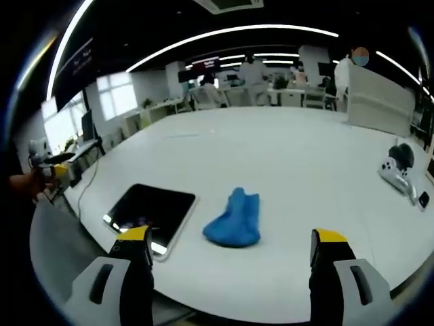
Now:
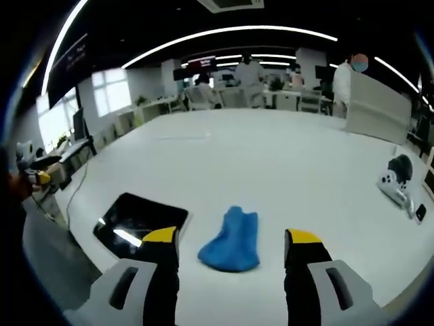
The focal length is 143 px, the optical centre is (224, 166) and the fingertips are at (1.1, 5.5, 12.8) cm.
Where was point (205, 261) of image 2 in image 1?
[209, 237]
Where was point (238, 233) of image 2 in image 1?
[241, 212]
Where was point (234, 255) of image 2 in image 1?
[236, 232]
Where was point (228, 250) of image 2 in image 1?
[231, 227]
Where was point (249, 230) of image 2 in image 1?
[251, 209]
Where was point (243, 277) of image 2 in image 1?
[244, 252]
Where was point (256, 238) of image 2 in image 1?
[258, 216]
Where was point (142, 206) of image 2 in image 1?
[152, 194]
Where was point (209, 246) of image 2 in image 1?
[213, 223]
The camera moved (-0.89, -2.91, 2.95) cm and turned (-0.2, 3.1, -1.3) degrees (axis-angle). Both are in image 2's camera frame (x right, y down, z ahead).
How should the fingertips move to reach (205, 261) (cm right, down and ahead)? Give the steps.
In image 1: (209, 237)
Lens distortion: too large to triangulate
Estimated depth ≈ 17.3 cm
Right of the camera ≈ -2.8 cm
Down from the camera ≈ 13.6 cm
Offset = (right, down, depth) - fingertips = (-2.8, 13.6, 17.3) - (1.1, 5.5, 12.8) = (-3.9, 8.1, 4.5) cm
If I closed now, would that point be between the fingertips? no
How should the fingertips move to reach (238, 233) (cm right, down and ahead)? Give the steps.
In image 1: (241, 212)
Lens distortion: too large to triangulate
Estimated depth ≈ 19.9 cm
Right of the camera ≈ 2.1 cm
Down from the camera ≈ 10.1 cm
Offset = (right, down, depth) - fingertips = (2.1, 10.1, 19.9) - (1.1, 5.5, 12.8) = (1.0, 4.6, 7.1) cm
If I closed now, would that point be between the fingertips? no
